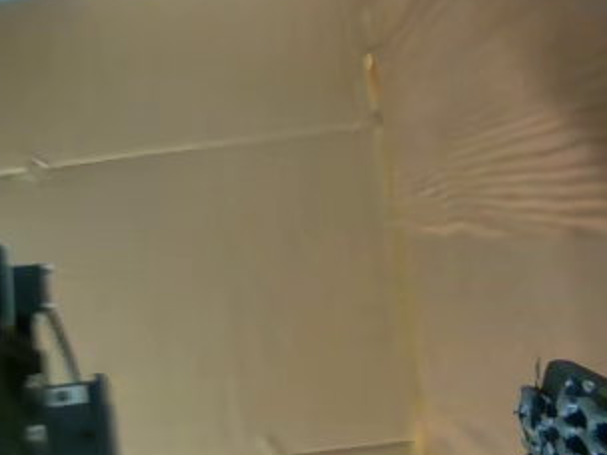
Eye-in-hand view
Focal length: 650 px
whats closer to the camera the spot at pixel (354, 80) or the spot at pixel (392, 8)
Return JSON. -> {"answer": "spot at pixel (392, 8)"}
